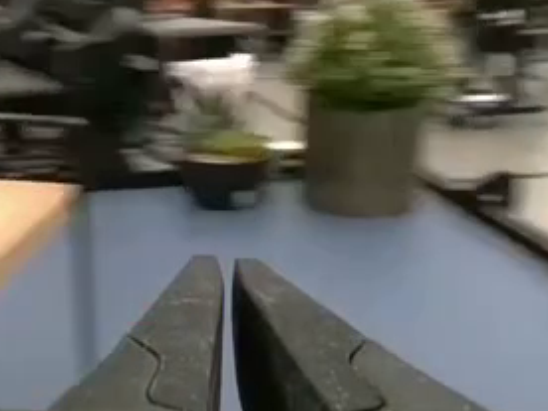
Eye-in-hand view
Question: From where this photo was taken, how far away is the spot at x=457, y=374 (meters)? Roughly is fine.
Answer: 0.43

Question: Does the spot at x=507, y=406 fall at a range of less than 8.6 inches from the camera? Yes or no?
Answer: No

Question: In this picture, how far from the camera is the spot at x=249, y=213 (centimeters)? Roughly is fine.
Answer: 66

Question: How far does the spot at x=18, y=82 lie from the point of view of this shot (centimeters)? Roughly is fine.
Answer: 108

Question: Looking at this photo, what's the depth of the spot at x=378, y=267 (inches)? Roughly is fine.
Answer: 22

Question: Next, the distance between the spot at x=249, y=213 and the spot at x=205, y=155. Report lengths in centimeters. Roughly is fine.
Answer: 9

